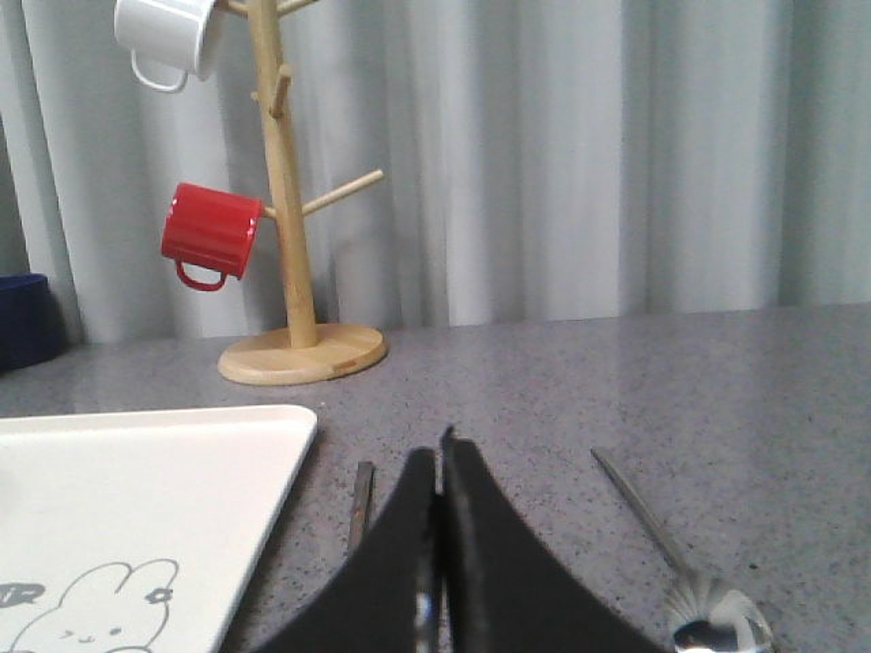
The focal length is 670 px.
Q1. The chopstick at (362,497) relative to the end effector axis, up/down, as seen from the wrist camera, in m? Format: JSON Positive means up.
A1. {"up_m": -0.153}

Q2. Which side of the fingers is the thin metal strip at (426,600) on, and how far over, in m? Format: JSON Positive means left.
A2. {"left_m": 0.003}

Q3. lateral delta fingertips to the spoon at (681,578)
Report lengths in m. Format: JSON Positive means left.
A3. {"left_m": -0.099}

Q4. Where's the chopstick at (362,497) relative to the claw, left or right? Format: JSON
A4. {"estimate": "left"}

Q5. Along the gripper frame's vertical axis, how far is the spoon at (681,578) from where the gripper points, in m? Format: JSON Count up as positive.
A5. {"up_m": -0.131}

